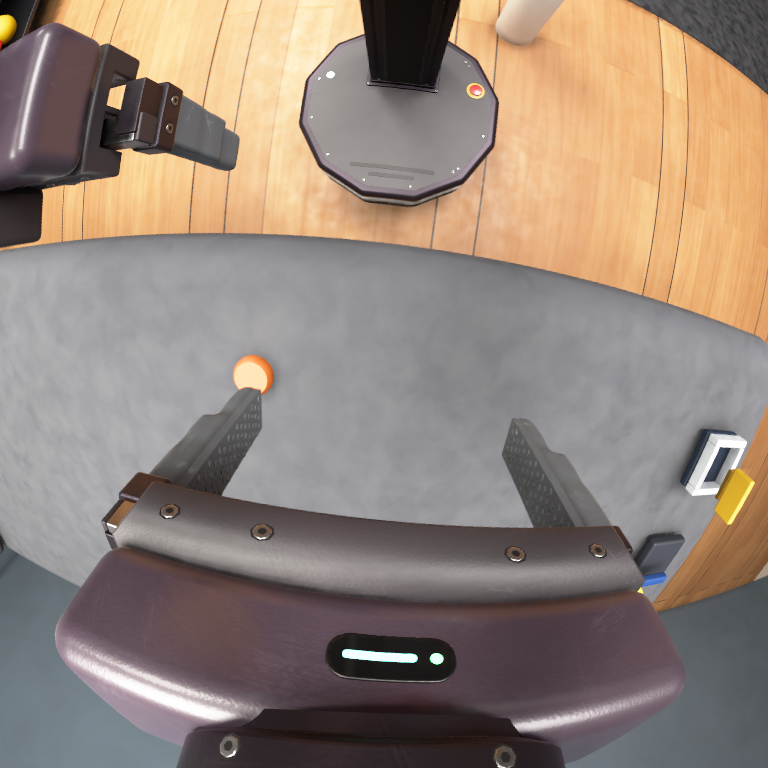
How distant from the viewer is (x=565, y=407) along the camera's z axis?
1.391 feet

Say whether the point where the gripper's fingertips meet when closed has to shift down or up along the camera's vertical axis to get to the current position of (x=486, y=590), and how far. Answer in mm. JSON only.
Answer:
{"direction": "down", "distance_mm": 19}

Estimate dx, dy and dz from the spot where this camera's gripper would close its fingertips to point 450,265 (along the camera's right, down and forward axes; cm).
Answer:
(7.1, -14.6, 22.6)

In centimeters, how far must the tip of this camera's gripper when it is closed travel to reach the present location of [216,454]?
7.5

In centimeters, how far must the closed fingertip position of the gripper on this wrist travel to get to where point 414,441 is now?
28.8

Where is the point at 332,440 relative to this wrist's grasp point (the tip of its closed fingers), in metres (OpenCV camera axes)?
(-0.063, 0.050, 0.282)

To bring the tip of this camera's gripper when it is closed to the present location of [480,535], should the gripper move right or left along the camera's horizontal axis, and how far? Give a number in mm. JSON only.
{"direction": "right", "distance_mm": 19}

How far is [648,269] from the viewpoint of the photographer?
112.8 cm

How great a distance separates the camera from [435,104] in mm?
756

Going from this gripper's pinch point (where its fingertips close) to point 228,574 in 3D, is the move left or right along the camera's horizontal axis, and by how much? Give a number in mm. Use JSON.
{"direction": "left", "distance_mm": 28}

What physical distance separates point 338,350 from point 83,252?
1.278 ft

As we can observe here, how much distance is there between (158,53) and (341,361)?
153.1cm

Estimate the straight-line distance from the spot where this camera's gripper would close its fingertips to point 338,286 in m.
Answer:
0.252

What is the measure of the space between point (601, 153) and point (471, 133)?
0.601 metres

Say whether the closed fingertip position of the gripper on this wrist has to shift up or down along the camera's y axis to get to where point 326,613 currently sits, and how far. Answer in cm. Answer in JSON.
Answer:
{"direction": "down", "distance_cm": 1.8}

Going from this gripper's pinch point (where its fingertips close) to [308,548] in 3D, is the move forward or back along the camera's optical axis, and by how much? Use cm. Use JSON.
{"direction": "back", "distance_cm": 9.9}

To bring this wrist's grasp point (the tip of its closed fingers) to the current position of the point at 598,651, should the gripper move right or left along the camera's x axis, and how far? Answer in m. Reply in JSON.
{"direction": "right", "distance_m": 0.035}

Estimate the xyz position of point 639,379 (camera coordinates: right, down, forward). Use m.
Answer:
(0.331, -0.006, 0.408)

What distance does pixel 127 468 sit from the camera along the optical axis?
0.477 metres

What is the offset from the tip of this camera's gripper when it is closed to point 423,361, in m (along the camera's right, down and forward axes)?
(0.042, -0.042, 0.243)
